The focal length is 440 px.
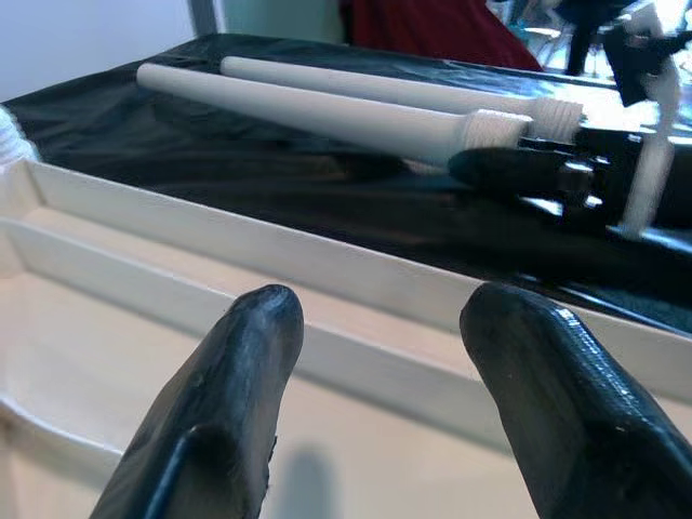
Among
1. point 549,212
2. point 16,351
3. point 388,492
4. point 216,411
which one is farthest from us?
point 549,212

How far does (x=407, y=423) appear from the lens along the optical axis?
166 millimetres

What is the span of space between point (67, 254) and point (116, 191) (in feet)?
0.143

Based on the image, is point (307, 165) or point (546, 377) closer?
point (546, 377)

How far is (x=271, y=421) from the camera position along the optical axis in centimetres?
7.6

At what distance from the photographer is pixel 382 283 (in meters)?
0.205

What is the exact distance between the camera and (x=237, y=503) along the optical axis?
0.063 meters

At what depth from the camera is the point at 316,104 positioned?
338mm

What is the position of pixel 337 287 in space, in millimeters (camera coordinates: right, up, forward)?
(-6, -13, 216)

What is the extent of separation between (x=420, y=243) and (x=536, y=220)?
0.074m

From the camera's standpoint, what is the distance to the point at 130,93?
468 millimetres

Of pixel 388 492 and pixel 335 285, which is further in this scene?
pixel 335 285

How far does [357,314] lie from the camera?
21.0cm

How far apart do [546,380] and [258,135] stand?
344 mm

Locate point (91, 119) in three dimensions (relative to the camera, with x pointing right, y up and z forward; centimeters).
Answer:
(-24.8, 13.6, 41.3)

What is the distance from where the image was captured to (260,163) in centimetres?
33.6

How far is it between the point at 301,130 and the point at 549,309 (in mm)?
321

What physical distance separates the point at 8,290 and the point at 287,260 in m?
0.150

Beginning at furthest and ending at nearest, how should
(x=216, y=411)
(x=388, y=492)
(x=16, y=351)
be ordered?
(x=16, y=351)
(x=388, y=492)
(x=216, y=411)

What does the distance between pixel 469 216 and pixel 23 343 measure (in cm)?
24.6

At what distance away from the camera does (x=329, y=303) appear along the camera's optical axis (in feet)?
0.711

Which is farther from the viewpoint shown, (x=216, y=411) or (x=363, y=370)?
(x=363, y=370)

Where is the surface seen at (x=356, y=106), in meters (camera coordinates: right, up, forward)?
(0.004, 0.115, 0.324)
